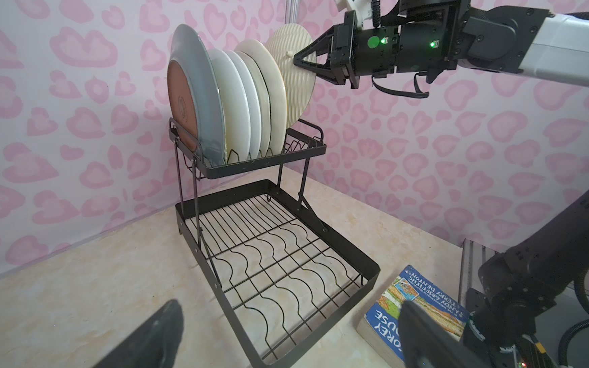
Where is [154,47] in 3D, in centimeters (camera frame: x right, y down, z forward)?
(-33.0, -30.0, 52.2)

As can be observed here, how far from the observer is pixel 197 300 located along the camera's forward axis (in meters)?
0.42

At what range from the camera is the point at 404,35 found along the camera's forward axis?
0.29m

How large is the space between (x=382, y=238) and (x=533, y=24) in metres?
0.50

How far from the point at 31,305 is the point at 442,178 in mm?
979

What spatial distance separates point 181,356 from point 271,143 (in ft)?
1.13

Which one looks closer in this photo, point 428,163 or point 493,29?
point 493,29

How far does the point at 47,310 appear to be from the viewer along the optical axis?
14.62 inches

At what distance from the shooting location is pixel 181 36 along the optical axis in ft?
1.04

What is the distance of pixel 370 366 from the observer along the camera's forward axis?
1.221 ft

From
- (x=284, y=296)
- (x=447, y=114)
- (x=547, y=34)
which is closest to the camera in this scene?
(x=547, y=34)

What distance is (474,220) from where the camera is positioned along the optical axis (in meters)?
0.68

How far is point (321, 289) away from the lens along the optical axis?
457 mm

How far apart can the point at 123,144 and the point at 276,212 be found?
1.348 feet

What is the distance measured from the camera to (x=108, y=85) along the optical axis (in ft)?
1.55

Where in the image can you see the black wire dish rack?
(263, 162)

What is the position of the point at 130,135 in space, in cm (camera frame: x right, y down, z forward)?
(-39.9, -10.9, 53.6)

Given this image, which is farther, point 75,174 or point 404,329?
point 75,174
